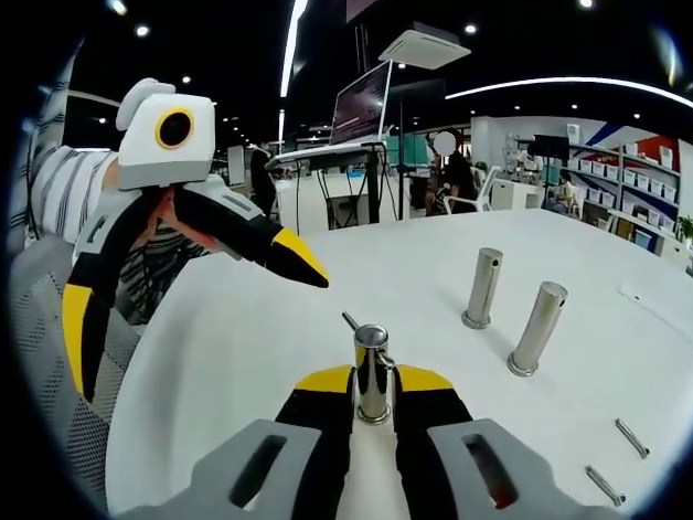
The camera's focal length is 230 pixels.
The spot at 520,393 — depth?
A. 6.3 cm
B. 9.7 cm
B
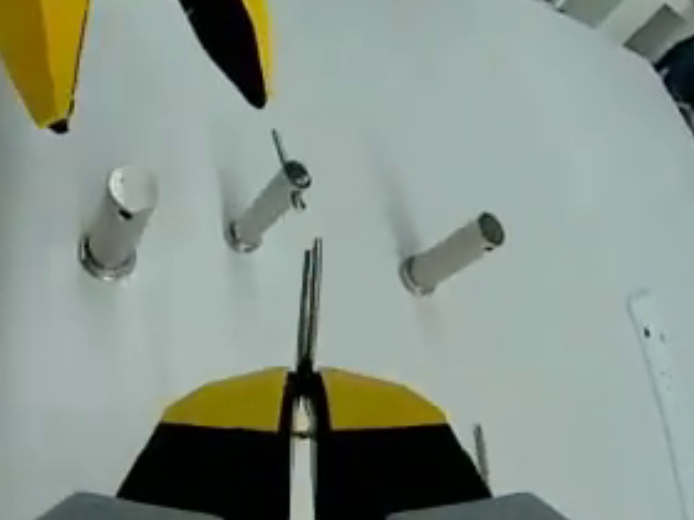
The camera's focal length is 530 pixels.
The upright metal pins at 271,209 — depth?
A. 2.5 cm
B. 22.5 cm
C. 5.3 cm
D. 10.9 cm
B
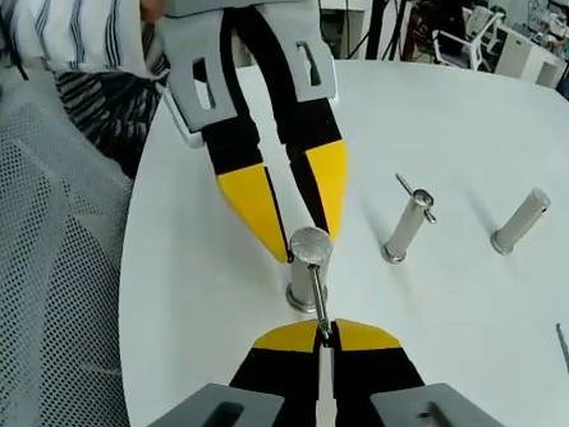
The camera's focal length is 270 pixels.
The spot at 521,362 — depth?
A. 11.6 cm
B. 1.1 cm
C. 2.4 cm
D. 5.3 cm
A
